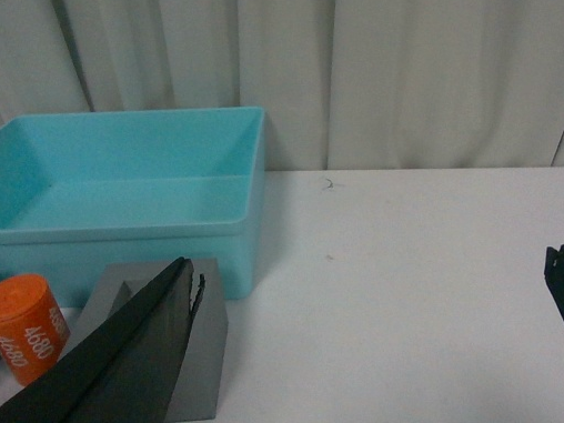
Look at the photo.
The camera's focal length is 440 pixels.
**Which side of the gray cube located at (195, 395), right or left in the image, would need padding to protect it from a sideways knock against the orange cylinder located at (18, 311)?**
left

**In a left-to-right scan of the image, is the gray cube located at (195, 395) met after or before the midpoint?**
before

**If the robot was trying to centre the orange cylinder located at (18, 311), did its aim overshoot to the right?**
yes

